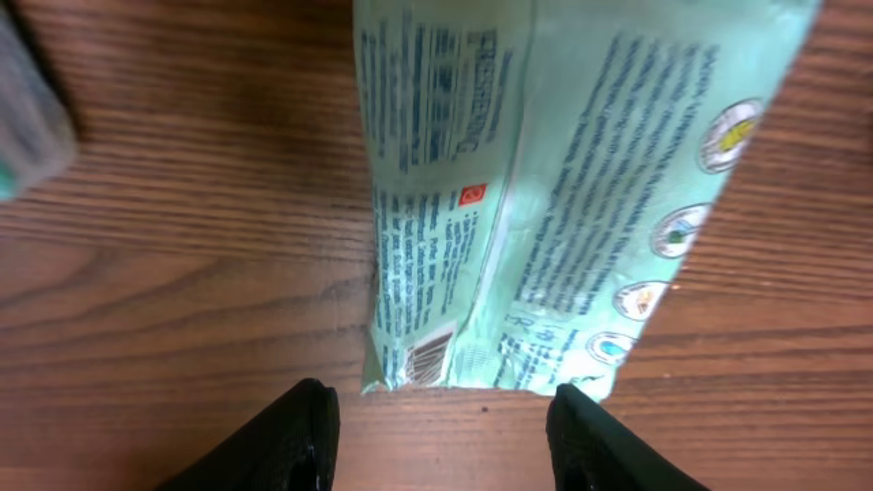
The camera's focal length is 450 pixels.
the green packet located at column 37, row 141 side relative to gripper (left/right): left
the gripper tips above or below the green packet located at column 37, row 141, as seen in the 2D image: below
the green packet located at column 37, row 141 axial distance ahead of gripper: 19 millimeters
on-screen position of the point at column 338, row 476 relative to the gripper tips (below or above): below
